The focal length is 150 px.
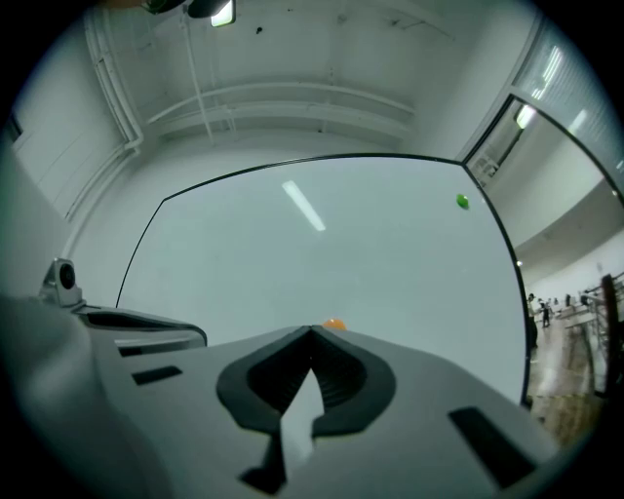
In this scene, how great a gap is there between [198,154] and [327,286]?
7.063 ft

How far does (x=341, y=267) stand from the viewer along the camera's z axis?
215 mm

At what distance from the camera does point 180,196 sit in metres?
0.45

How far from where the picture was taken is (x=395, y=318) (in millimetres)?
168

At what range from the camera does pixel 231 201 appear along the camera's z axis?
0.34 meters

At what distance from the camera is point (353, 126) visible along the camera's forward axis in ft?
5.27

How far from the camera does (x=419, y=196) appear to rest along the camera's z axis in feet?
0.80

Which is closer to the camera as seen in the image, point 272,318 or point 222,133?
point 272,318

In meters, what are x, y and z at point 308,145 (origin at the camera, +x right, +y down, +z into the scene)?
(-0.055, -1.210, 1.507)

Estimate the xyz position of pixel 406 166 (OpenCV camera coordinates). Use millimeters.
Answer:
(221, -199, 290)

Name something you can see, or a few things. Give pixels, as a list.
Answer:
- green magnet [462,201]

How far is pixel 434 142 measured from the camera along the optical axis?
101.8cm

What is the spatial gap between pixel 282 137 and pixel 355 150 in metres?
0.91

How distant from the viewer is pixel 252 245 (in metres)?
0.27

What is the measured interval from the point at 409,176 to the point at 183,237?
58.2 centimetres

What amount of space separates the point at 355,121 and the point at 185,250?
2.08 m

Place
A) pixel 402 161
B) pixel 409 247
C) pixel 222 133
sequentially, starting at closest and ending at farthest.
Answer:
pixel 409 247, pixel 402 161, pixel 222 133

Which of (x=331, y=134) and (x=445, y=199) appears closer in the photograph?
(x=445, y=199)
